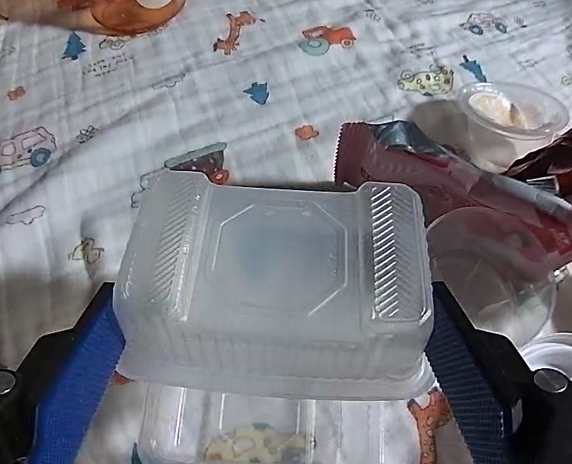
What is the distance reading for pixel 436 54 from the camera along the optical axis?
1.037ft

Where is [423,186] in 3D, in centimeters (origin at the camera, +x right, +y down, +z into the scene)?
(5.9, -1.9, 19.6)

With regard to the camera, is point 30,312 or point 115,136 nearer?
point 30,312

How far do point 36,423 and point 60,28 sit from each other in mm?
317

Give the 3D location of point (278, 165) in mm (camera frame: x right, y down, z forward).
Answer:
(-4, -36, 253)

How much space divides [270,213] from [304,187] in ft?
0.436

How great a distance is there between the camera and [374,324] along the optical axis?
101 mm

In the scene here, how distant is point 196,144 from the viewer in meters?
0.255

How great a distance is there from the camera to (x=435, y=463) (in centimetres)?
18.1

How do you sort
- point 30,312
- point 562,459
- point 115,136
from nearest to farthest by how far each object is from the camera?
point 562,459, point 30,312, point 115,136

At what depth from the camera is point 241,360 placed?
109 mm

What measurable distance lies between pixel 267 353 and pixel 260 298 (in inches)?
0.52

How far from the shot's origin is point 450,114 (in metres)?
0.286

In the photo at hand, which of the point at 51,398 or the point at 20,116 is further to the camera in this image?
the point at 20,116

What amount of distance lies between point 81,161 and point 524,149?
252mm

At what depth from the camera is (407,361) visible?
108 mm

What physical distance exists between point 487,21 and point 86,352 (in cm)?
39.6

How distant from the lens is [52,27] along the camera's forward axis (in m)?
0.296

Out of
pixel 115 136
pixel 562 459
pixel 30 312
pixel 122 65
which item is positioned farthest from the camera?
pixel 122 65

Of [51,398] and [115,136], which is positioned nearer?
[51,398]

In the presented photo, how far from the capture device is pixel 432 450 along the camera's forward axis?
0.605ft

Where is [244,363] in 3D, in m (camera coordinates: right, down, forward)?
(-0.010, 0.032, 0.110)

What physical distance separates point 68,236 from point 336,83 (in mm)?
187
